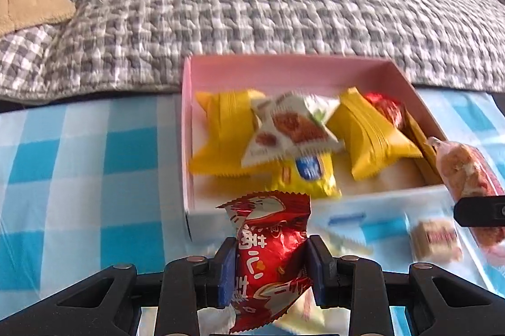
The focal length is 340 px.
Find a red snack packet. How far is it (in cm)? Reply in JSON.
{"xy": [270, 257], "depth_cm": 13.1}
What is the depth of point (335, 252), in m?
0.251
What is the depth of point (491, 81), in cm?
46.9
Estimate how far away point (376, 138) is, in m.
0.290
